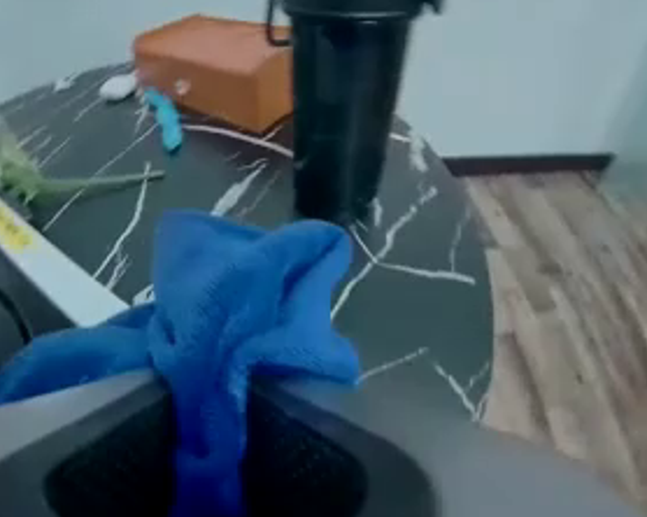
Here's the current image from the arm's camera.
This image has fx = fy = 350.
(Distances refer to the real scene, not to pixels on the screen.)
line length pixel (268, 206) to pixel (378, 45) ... 166 millimeters
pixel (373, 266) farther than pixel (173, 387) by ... 184 millimeters
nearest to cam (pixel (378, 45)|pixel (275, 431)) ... pixel (275, 431)
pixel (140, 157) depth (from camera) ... 340 millimeters
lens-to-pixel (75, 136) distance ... 362 millimeters
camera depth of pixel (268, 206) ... 304 millimeters
